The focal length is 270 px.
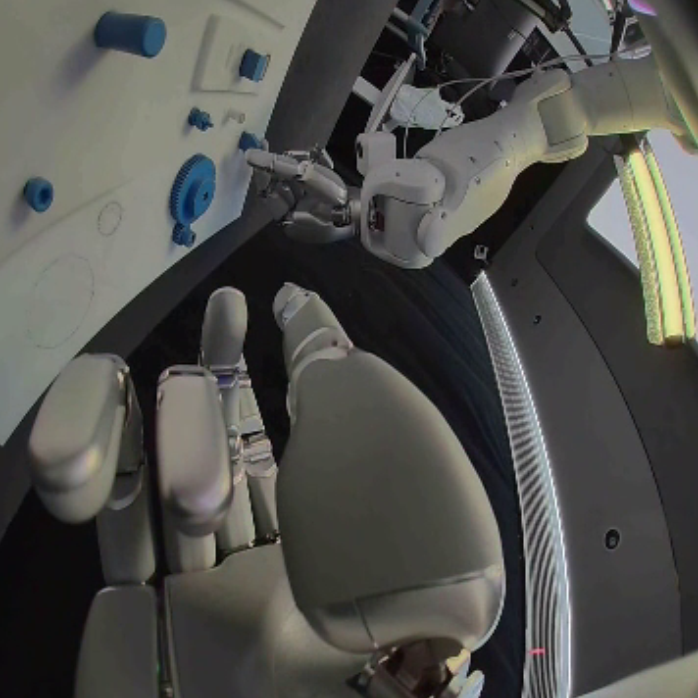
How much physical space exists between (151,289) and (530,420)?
1.846 metres

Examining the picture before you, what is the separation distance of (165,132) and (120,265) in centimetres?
10.0

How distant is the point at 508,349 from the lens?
1.886 m

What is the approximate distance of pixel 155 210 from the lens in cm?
18.8

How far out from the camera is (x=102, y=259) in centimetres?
14.6

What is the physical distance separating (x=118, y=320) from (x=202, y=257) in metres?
0.171

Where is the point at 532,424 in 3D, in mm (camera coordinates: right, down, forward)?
(1136, 328, 1410)

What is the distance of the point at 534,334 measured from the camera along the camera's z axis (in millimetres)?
1781

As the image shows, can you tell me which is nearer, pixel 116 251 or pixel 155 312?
pixel 116 251

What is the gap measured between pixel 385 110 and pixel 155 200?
160.6 cm

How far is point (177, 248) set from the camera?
0.255 metres

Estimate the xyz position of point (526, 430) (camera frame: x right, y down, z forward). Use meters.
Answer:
(1.096, 0.356, 1.412)

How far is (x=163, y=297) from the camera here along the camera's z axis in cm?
29.0

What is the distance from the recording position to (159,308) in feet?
0.956

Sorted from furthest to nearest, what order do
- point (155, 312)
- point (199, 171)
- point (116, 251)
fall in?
1. point (155, 312)
2. point (199, 171)
3. point (116, 251)

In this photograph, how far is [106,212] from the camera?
131 millimetres

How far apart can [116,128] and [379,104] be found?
1660 millimetres

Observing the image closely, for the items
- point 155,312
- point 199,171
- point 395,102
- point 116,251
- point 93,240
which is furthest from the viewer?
point 395,102

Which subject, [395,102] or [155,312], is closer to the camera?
[155,312]

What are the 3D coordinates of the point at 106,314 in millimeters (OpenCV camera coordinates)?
(-220, -33, 176)

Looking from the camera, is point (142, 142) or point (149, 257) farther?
point (149, 257)

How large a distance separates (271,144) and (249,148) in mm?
113

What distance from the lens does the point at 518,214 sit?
2709 mm
